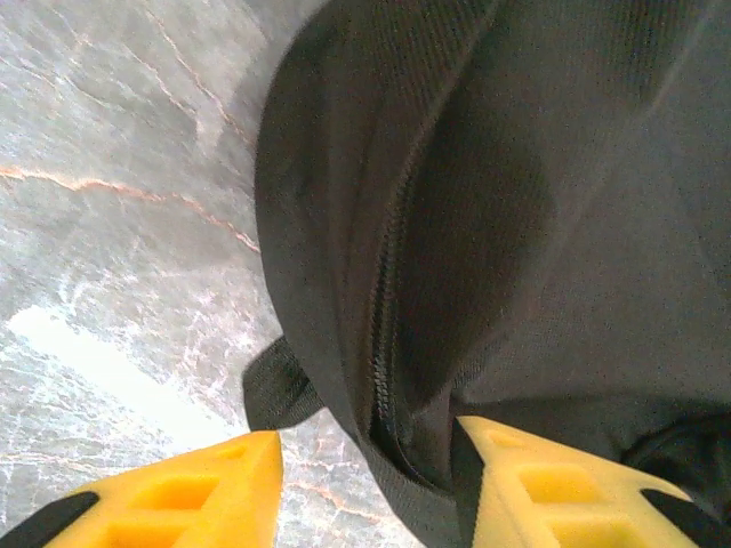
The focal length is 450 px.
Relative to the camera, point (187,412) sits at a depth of 20 cm.
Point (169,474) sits 7 cm from the camera.
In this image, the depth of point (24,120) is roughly 15 cm.
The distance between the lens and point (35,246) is 16 cm.
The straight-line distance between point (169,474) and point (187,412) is 14 cm.
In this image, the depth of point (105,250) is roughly 17 cm.
